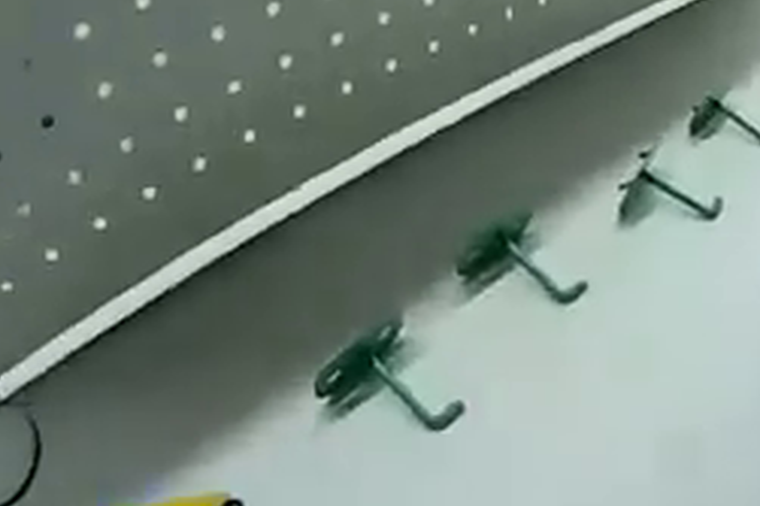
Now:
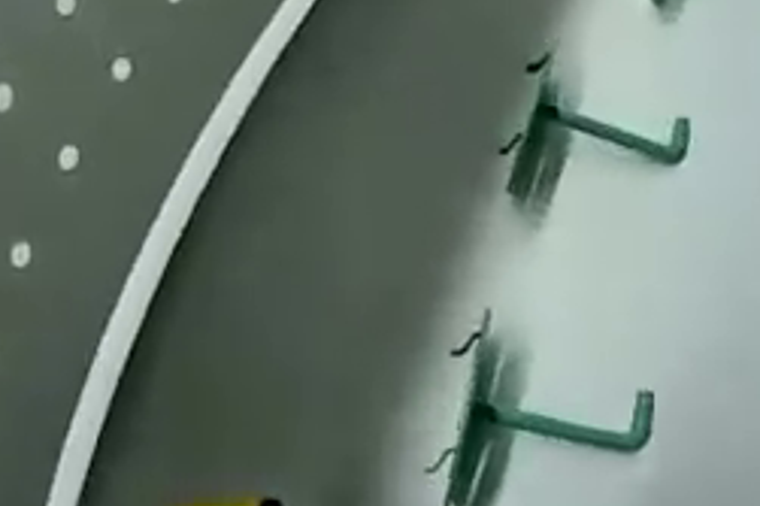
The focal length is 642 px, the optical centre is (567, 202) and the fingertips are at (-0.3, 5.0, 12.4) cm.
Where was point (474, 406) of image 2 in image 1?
[368, 356]
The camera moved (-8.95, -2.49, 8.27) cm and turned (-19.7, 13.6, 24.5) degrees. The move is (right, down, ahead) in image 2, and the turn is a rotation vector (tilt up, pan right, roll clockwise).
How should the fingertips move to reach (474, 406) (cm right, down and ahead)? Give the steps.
In image 1: (368, 356)
Lens distortion: small
Without the rotation = (368, 356) rotated by (19.7, -13.6, -24.5) degrees = (244, 247)
Shift in x = 244 - 474 = -230 px
Pixels from centre = 244 - 567 = -323 px
Depth = (focal length * move right - pixels from centre * move ahead) / shift = (642 * (-8.95) - (-323) * 8.27) / (-230) = (-5745.9 - (-2671.21)) / (-230) = -3074.69 / (-230) = 13.4 cm
Right of the camera ~ -2.0 cm
Down from the camera ~ 4.5 cm
Offset = (right, down, depth) - fingertips = (-2.0, 4.5, 13.4) - (-0.3, 5.0, 12.4) = (-1.7, -0.5, 1.0) cm
Between the fingers? maybe
